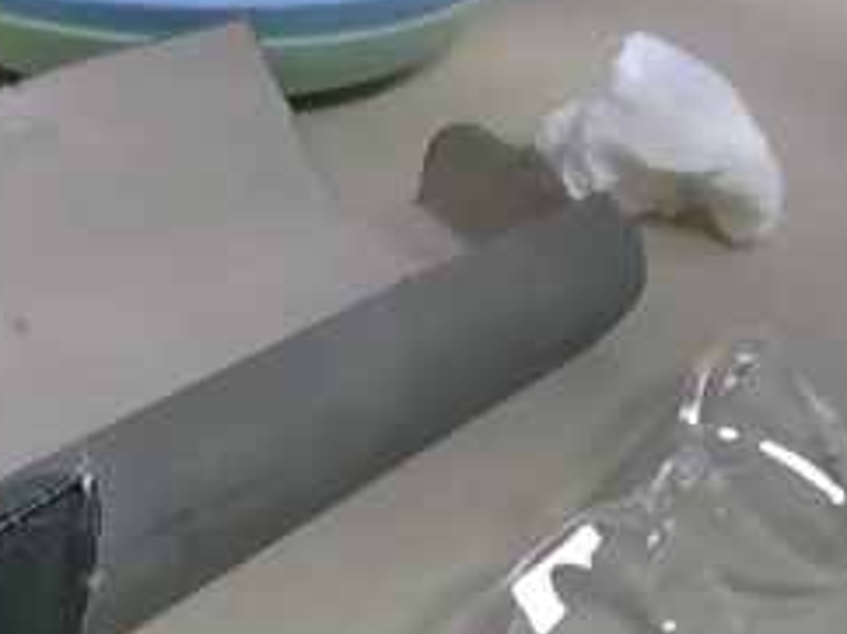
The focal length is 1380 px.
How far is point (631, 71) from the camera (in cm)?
30.1
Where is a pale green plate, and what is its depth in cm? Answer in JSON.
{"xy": [12, 43], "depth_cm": 30.2}
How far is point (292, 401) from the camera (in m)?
0.188
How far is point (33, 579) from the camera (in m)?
0.088
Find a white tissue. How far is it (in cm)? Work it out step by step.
Position in the image: (673, 141)
Edge pixels: (606, 95), (757, 240)
Size in pixels = √((757 − 606)² + (240 − 95)²) = 209 px
Physical size ≈ 4.5 cm
Distance from the camera = focal length × physical size ÷ size in pixels = 1380 × 4.5 ÷ 209 = 29.7 cm
